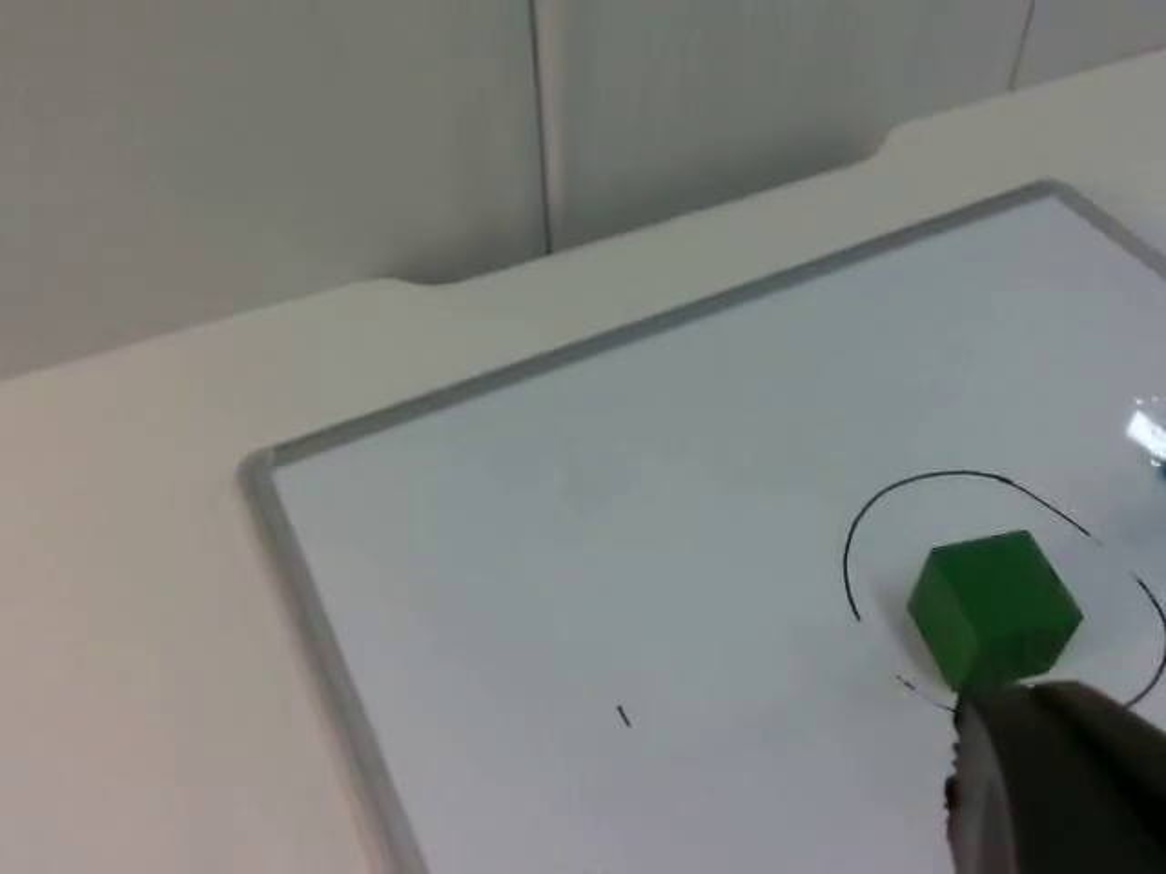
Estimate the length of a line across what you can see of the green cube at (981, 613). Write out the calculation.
True span ≈ 6.8 cm
Endpoints: (927, 643), (1057, 574)
Span in the image = √((1057 − 927)² + (643 − 574)²) = 147 px
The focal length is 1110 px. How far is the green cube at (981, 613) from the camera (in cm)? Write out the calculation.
Depth = focal length × true span / span in the image = 1110 × 6.8 / 147 = 51.3 cm
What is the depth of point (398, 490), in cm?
61.4
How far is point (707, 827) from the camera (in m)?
0.483
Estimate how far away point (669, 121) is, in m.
0.782
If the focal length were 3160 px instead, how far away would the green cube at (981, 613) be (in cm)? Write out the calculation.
Depth = focal length × true span / span in the image = 3160 × 6.8 / 147 = 146.2 cm
